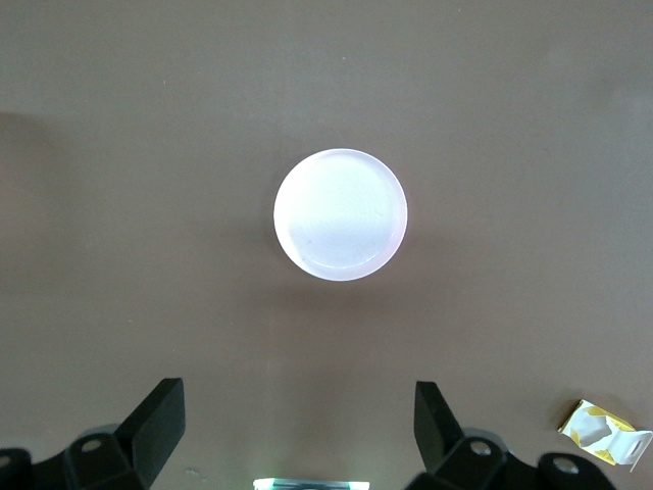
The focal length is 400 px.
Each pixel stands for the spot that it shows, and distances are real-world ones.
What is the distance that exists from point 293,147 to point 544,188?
360 millimetres

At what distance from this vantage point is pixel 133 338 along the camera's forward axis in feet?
1.990

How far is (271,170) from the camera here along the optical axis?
0.550m

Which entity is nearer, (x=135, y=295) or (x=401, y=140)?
(x=401, y=140)

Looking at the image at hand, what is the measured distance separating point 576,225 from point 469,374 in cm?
27.6

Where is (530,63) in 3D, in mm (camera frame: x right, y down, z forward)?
(268, -244, 521)

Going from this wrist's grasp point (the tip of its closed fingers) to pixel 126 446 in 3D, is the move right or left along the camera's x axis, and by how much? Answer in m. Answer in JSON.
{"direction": "left", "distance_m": 0.047}

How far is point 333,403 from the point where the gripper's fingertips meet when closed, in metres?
0.509

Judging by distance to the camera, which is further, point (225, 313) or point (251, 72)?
point (225, 313)

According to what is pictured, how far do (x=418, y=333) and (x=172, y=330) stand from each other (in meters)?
0.378

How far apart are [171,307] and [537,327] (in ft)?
1.839

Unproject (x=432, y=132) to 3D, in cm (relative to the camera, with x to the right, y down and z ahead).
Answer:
(14.1, -15.7, 54.0)

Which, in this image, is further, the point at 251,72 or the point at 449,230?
the point at 449,230

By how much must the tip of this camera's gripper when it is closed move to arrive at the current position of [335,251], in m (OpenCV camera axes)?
(0.020, -0.053, 0.410)

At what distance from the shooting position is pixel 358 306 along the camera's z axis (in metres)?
0.597

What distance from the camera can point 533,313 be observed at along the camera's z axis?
0.601 meters

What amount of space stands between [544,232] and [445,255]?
0.148m

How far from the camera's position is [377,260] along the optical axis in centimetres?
57.1

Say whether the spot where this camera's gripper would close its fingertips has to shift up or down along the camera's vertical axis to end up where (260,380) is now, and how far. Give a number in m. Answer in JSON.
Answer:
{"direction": "down", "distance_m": 0.151}

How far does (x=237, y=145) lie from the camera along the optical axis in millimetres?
543

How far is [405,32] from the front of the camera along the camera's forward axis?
1.678 feet

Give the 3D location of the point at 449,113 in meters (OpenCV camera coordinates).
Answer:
(0.164, -0.181, 0.535)

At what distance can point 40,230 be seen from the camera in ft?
1.859

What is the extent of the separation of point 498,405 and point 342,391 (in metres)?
0.256

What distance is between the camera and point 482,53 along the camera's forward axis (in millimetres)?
518
